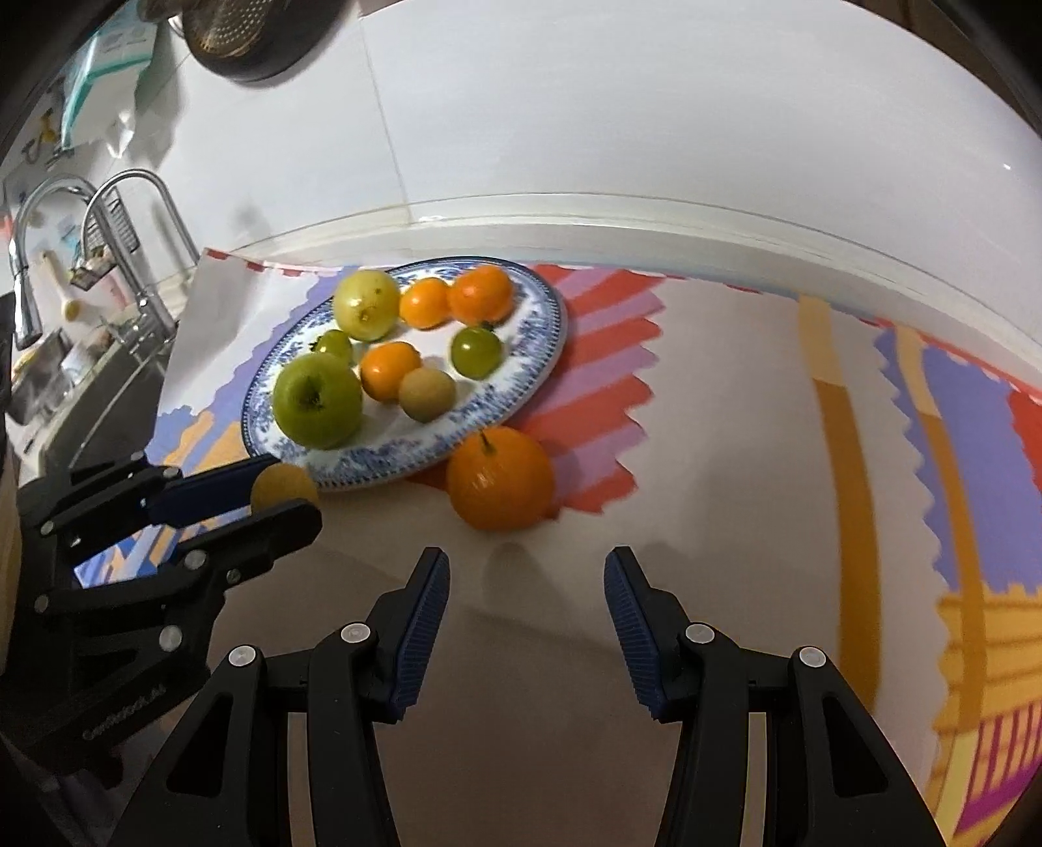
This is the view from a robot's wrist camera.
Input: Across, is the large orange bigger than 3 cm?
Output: yes
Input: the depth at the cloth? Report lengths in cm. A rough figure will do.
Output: 18 cm
